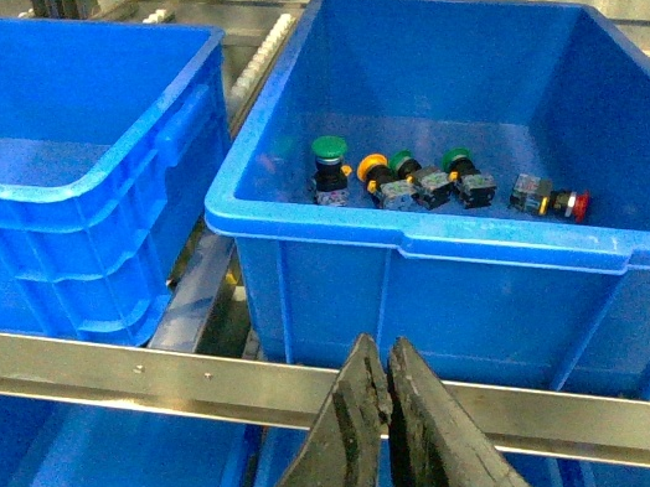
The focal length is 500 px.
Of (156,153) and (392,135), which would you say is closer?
(156,153)

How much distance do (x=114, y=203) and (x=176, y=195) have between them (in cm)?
10.2

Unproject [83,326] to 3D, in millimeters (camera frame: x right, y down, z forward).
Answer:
(-194, 67, 402)

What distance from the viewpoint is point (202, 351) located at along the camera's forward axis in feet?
1.369

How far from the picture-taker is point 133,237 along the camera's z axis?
1.293 feet

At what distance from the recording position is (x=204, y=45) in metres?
0.520

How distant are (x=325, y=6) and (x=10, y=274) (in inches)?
19.83

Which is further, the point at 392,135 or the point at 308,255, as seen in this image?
the point at 392,135

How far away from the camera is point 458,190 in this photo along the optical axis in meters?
0.583

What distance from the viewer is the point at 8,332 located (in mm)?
419

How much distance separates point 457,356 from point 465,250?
0.123 meters

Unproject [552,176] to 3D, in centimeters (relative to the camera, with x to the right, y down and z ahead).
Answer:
(29.2, -8.6, 62.7)

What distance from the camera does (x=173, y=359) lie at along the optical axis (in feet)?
1.191

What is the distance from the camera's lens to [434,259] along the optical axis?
0.968 feet

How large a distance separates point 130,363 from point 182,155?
18.9cm

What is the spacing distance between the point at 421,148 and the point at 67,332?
48.6cm

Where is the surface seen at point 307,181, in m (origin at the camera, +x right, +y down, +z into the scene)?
(-0.020, -0.071, 0.571)

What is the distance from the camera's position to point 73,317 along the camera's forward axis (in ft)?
1.291

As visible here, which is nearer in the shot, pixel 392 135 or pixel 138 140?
pixel 138 140

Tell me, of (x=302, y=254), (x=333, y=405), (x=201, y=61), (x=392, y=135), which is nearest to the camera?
(x=333, y=405)

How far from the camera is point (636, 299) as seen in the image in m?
0.310

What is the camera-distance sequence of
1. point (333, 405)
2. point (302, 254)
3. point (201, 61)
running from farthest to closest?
point (201, 61)
point (302, 254)
point (333, 405)

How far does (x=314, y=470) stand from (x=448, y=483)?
1.8cm
